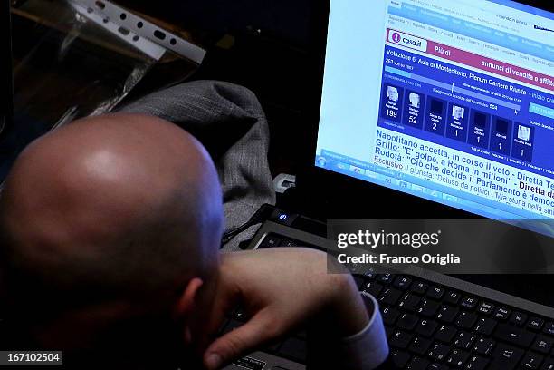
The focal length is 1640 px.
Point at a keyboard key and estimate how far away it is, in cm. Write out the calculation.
Pixel: (514, 335)
Endpoints: (496, 330), (532, 341)
Span in pixels = √((532 − 496)² + (341 − 330)²) = 38 px
True span ≈ 3.8 cm
Depth = focal length × true span / span in pixels = 1640 × 3.8 / 38 = 164.0 cm
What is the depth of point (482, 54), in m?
1.663
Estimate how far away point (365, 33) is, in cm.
171.4
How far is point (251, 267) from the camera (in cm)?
136.8
